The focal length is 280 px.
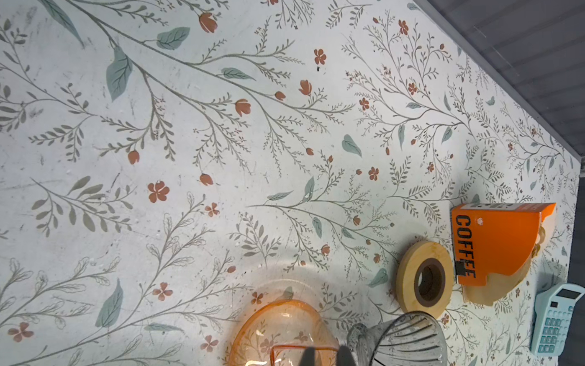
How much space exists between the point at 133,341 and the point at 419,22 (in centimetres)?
48.0

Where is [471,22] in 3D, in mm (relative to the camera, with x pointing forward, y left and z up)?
(440, -291, 241)

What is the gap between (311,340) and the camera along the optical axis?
0.987 ft

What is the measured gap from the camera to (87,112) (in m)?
0.24

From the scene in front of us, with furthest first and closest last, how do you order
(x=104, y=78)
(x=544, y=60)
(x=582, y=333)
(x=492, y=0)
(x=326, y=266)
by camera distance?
(x=582, y=333)
(x=544, y=60)
(x=492, y=0)
(x=326, y=266)
(x=104, y=78)

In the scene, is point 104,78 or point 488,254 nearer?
point 104,78

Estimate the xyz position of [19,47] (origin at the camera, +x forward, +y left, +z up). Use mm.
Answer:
(228, 188, 87)

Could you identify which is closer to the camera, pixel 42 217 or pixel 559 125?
pixel 42 217

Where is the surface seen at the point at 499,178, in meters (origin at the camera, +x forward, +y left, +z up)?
(0.464, -0.371, 0.008)

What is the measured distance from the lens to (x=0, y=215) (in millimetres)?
217

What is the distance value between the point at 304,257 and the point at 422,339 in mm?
153

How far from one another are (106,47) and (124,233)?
137 mm

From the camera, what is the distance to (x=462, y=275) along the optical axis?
0.40m

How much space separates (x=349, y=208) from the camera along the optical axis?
333 mm

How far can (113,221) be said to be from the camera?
242 mm

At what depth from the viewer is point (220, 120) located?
0.915 feet

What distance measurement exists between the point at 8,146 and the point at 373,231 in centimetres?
33.3

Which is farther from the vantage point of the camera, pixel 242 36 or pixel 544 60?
pixel 544 60

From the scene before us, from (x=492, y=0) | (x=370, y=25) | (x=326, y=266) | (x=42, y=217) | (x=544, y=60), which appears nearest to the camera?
(x=42, y=217)

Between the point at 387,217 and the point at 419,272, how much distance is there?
0.08 metres

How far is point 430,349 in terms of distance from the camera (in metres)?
0.28

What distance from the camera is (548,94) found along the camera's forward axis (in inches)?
20.22

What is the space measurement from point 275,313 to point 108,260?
15.3 cm
